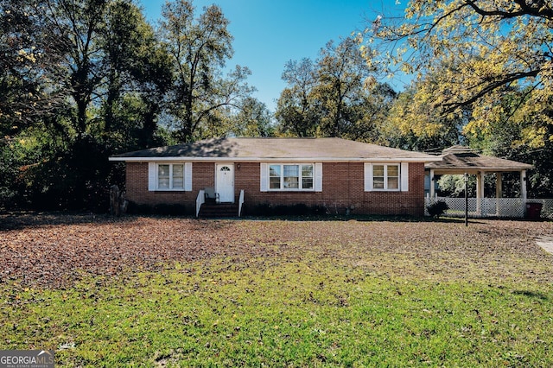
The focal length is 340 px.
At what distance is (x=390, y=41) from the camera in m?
8.18

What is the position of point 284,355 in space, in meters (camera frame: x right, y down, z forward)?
(0.08, 1.73, 3.47)

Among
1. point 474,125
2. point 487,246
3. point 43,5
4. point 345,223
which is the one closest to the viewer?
point 487,246

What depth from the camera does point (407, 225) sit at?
13.7 m

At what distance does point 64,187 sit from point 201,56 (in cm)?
1500

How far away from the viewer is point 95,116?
26.8 meters

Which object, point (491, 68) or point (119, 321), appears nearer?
point (119, 321)

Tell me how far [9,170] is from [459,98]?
24.2 metres

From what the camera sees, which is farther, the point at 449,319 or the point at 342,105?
the point at 342,105

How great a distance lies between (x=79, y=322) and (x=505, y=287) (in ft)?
20.7

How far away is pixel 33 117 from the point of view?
56.4 feet

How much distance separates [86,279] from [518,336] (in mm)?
6339

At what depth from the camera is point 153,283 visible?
5688 mm

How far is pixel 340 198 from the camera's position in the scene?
1798cm

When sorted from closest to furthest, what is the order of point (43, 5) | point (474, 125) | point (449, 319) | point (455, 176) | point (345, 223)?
point (449, 319) < point (474, 125) < point (345, 223) < point (43, 5) < point (455, 176)

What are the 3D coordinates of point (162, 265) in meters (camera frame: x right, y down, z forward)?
(-2.32, 1.66, 6.96)

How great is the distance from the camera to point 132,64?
23.3 m

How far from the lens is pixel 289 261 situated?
7418mm

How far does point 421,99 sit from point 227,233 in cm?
902

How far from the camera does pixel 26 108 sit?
11242 millimetres

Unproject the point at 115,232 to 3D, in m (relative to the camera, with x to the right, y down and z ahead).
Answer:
(-5.14, 1.56, 10.93)

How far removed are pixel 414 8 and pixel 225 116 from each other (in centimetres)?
2459

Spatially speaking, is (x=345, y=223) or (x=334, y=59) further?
(x=334, y=59)
